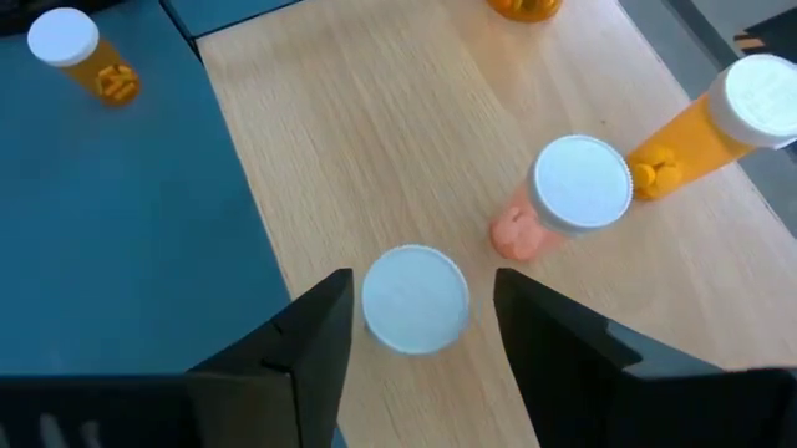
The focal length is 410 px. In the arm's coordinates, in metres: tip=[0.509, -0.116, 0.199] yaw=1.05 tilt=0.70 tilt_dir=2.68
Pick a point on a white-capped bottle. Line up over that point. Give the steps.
White-capped bottle: at (414, 296)
Going straight down, the gripper lands at: (435, 292)
Gap right in the picture ≈ -0.005 m
Gap up in the picture ≈ -0.003 m
Picture right, in the arm's axes = (cos(yaw), sin(yaw)) = (cos(1.05), sin(1.05)) = (0.498, 0.867)
Picture up, in the arm's axes = (-sin(yaw), cos(yaw)) = (-0.867, 0.498)
Move = gap right · picture right + gap up · picture up = -0.005 · (0.498, 0.867) + (-0.003) · (-0.867, 0.498) = (0.000, -0.006) m
New position = tip + move = (0.509, -0.116) + (0.000, -0.006) = (0.509, -0.122) m
Length of the move = √(0.000² + (-0.006)²) = 0.006 m
Lined up before the move (within 0.02 m)? 0.006 < 0.02, so yes
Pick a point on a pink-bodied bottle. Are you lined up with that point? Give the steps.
Pink-bodied bottle: at (579, 187)
Going straight down, the gripper lands at: (435, 292)
Gap right in the picture ≈ 0.038 m
Gap up in the picture ≈ 0.025 m
Picture right, in the arm's axes = (cos(yaw), sin(yaw)) = (cos(1.05), sin(1.05)) = (0.498, 0.867)
Picture up, in the arm's axes = (-sin(yaw), cos(yaw)) = (-0.867, 0.498)
Move = gap right · picture right + gap up · picture up = 0.038 · (0.498, 0.867) + 0.025 · (-0.867, 0.498) = (-0.003, 0.045) m
New position = tip + move = (0.509, -0.116) + (-0.003, 0.045) = (0.506, -0.071) m
Length of the move = √((-0.003)² + 0.045²) = 0.045 m
Lined up (within 0.02 m)? 0.045 ≥ 0.02, so no
